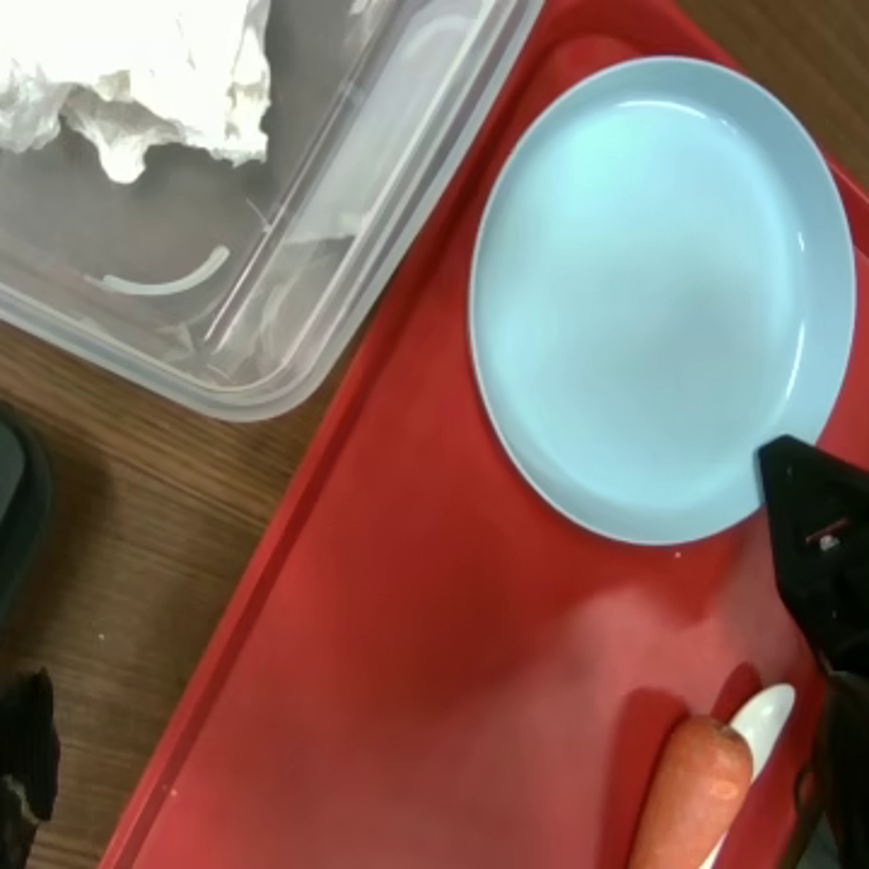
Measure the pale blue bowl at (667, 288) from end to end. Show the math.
Actual size ≈ 18.8 cm
Endpoints: (663, 59), (663, 541)
Size in the image = 541 − 59 = 482 px
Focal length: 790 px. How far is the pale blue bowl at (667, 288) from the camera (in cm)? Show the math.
Depth = focal length × actual size ÷ size in the image = 790 × 18.8 ÷ 482 = 30.8 cm
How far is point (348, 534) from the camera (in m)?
0.281
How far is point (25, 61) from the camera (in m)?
0.197
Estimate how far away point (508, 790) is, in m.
0.323
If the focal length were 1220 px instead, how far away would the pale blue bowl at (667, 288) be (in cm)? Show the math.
Depth = focal length × actual size ÷ size in the image = 1220 × 18.8 ÷ 482 = 47.6 cm
